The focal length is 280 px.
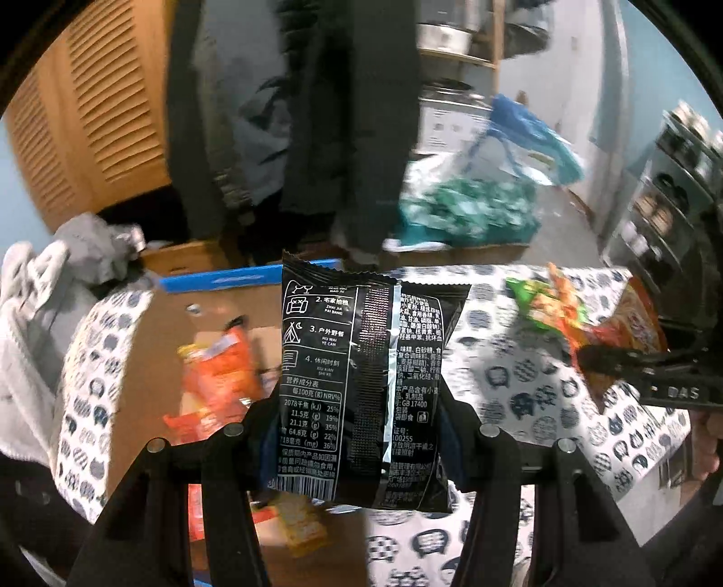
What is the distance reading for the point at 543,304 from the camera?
30.5 centimetres

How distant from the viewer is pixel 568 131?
1.12 metres

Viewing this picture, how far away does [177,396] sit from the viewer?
28.4cm

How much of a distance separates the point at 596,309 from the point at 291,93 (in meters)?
0.73

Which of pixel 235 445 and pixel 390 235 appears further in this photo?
pixel 390 235

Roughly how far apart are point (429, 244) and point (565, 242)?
1079 millimetres

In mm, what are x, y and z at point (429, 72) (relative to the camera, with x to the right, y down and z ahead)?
(243, -800, 682)

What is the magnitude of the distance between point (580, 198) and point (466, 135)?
53.46 inches

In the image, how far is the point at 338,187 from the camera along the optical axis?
1.921 ft

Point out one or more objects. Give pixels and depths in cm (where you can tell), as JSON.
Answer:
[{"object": "open blue-edged cardboard box", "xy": [216, 279], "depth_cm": 28.1}, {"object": "black snack packet", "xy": [361, 383], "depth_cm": 9.2}, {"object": "slatted wooden door", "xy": [90, 113]}]

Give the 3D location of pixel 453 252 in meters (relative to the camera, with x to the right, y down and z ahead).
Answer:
(0.194, -0.107, 0.544)

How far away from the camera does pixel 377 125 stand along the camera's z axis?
1.248 ft

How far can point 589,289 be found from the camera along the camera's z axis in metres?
0.39

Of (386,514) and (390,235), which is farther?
(390,235)

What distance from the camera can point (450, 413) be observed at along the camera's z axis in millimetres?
83

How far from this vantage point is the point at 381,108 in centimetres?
36.5

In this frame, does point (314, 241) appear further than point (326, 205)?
Yes

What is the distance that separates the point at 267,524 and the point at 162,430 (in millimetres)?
158
